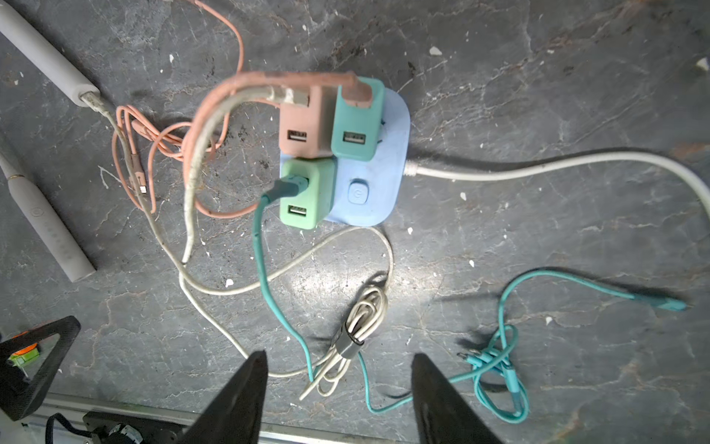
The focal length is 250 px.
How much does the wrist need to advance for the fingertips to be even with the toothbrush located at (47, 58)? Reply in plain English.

The along-axis distance from the fingertips to the toothbrush located at (47, 58) works out to 21.4 cm.

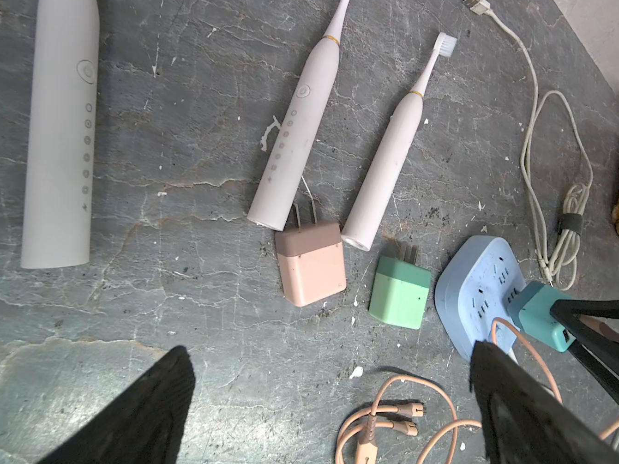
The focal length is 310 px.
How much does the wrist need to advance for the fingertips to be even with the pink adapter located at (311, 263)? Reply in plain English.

The along-axis distance from the fingertips to the pink adapter located at (311, 263) works out to 9.7 cm.

